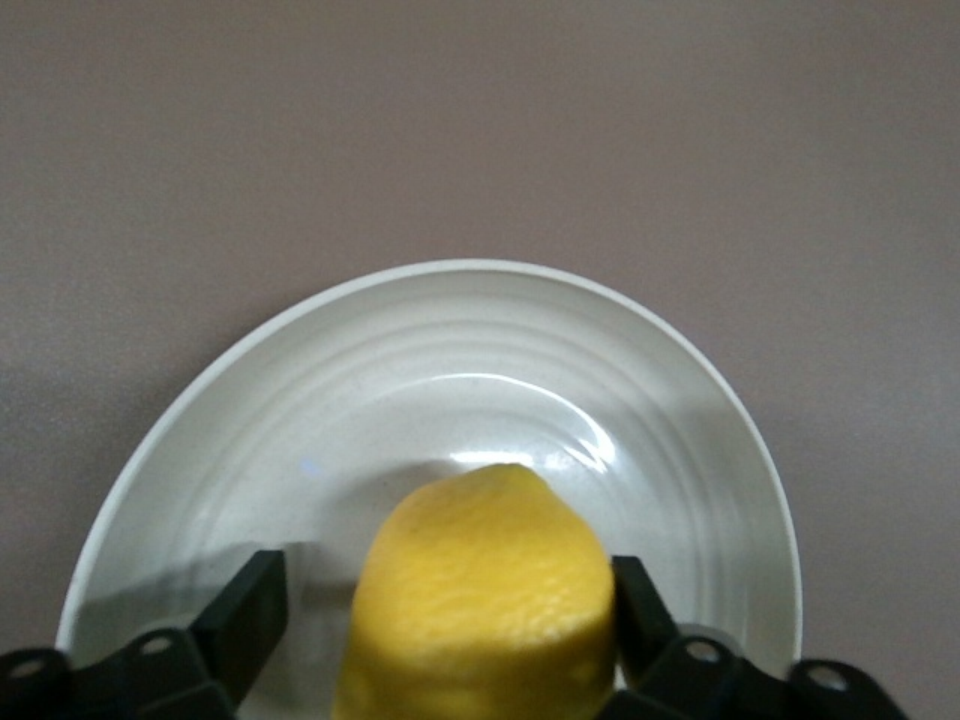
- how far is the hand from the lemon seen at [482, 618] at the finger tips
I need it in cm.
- 5 centimeters
